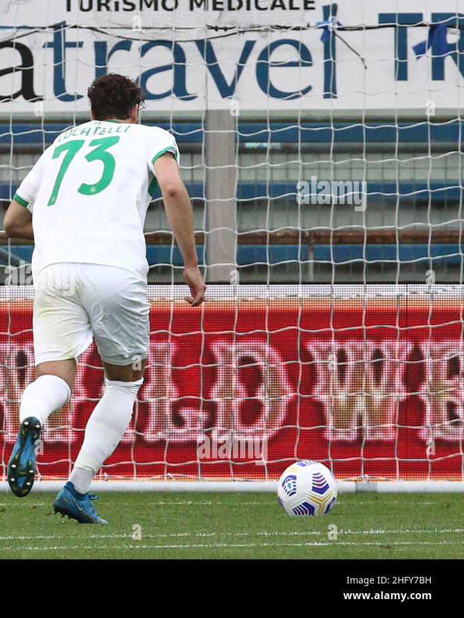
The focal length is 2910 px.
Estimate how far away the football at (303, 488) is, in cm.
1102.3
